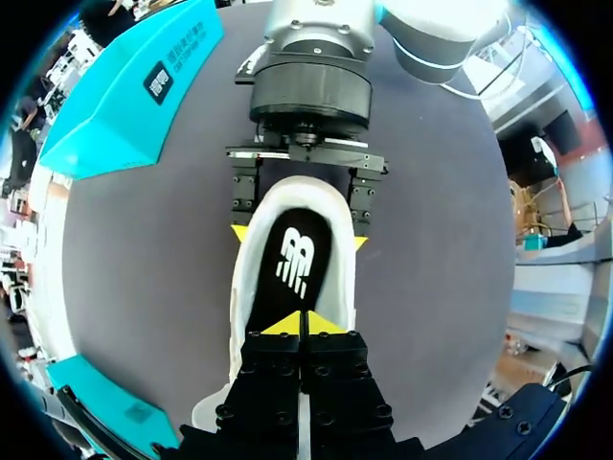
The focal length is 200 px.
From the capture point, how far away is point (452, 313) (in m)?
0.219

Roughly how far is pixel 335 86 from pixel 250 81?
0.351 feet

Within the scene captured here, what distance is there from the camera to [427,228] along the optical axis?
230 mm

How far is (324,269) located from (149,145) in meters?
0.276

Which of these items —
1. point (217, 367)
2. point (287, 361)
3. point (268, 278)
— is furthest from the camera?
point (217, 367)

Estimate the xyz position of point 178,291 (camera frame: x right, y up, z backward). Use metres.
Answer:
(-0.156, -0.071, -0.208)

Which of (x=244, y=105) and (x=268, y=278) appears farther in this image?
(x=244, y=105)

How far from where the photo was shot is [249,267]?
147 mm

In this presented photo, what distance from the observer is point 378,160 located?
0.471ft

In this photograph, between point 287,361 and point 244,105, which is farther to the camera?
point 244,105

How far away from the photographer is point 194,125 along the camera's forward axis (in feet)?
0.764

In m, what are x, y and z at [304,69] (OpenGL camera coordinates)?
(0.000, 0.074, -0.068)

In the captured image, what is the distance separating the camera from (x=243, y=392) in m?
0.051

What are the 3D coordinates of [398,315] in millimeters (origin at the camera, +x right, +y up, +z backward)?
(116, -100, -217)

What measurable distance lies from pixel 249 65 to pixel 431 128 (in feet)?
0.929

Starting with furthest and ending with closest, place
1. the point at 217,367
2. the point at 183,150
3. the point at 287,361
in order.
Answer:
the point at 183,150 → the point at 217,367 → the point at 287,361

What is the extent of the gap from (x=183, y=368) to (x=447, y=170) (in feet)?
1.572

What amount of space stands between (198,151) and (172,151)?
47 mm

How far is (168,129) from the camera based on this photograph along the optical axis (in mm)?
227

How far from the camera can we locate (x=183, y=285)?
20.9cm

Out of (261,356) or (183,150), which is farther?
(183,150)

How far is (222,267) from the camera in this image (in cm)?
21.4

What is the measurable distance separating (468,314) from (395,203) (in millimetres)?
218
